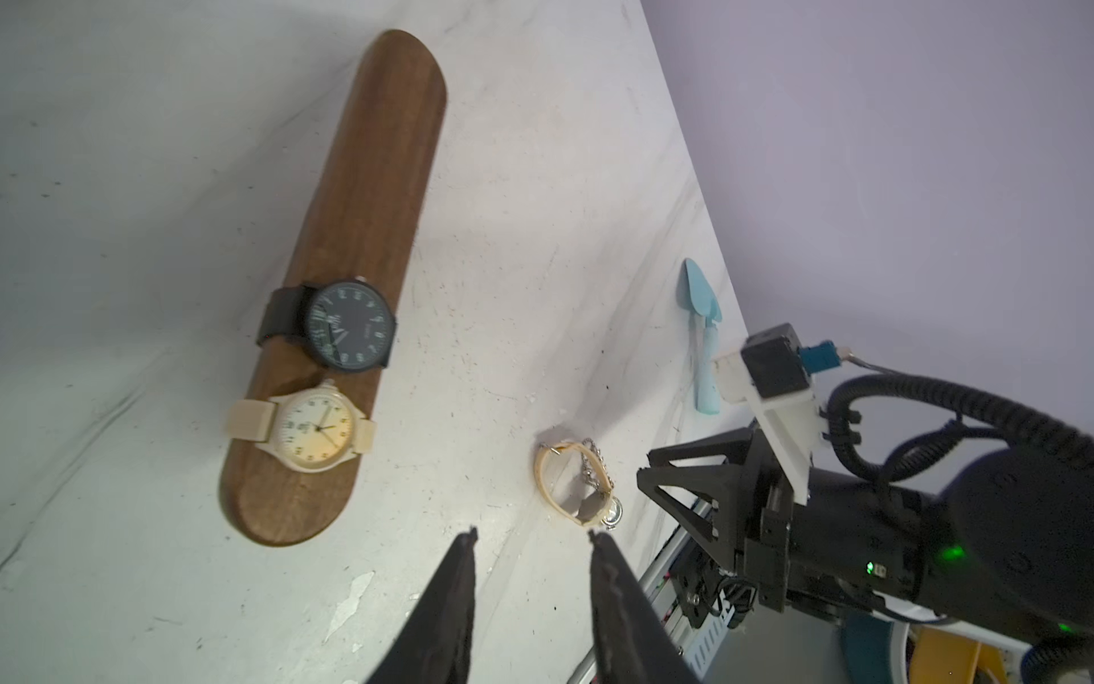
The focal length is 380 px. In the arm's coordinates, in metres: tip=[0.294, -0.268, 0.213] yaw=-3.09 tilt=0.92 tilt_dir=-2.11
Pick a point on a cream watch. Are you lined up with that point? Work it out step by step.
Cream watch: at (307, 435)
Spot straight below the gripper: (357, 486)
Offset right in the picture ~ -0.042 m
Offset up in the picture ~ 0.028 m
Picture right, in the arm's axes = (cos(yaw), sin(yaw)) = (cos(-3.09), sin(-3.09)) = (-0.999, -0.052)
Picture up, in the arm's axes = (-sin(yaw), cos(yaw)) = (0.052, -0.999)
Move = offset right * picture right + offset up * picture up = -0.042 * (-0.999, -0.052) + 0.028 * (0.052, -0.999) = (0.043, -0.026) m
Target = tip + move = (0.294, -0.268) + (0.043, -0.026) = (0.337, -0.294) m
Distance to move = sqrt(0.043**2 + (-0.026)**2) = 0.050 m
Lined up (within 0.02 m)? 0.050 >= 0.02, so no
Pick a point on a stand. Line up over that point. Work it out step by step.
Stand: at (366, 207)
Spot straight below the gripper: (357, 486)
Offset right in the picture ~ -0.029 m (measured parallel to the ground, though from here the point appears right of the landing spot)
Offset up in the picture ~ 0.133 m
Picture right, in the arm's axes = (cos(yaw), sin(yaw)) = (cos(-3.09), sin(-3.09)) = (-0.999, -0.052)
Picture up, in the arm's axes = (-sin(yaw), cos(yaw)) = (0.052, -0.999)
Move = offset right * picture right + offset up * picture up = -0.029 * (-0.999, -0.052) + 0.133 * (0.052, -0.999) = (0.036, -0.131) m
Target = tip + move = (0.294, -0.268) + (0.036, -0.131) = (0.330, -0.399) m
Distance to move = sqrt(0.036**2 + (-0.131)**2) = 0.136 m
Lined up to begin with (within 0.02 m)? 0.136 >= 0.02, so no
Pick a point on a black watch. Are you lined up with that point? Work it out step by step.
Black watch: at (350, 326)
Spot straight below the gripper: (357, 486)
Offset right in the picture ~ -0.031 m
Offset up in the picture ~ 0.074 m
Picture right, in the arm's axes = (cos(yaw), sin(yaw)) = (cos(-3.09), sin(-3.09)) = (-0.999, -0.052)
Picture up, in the arm's axes = (-sin(yaw), cos(yaw)) = (0.052, -0.999)
Move = offset right * picture right + offset up * picture up = -0.031 * (-0.999, -0.052) + 0.074 * (0.052, -0.999) = (0.035, -0.072) m
Target = tip + move = (0.294, -0.268) + (0.035, -0.072) = (0.329, -0.340) m
Distance to move = sqrt(0.035**2 + (-0.072)**2) = 0.080 m
Lined up (within 0.02 m)? 0.080 >= 0.02, so no
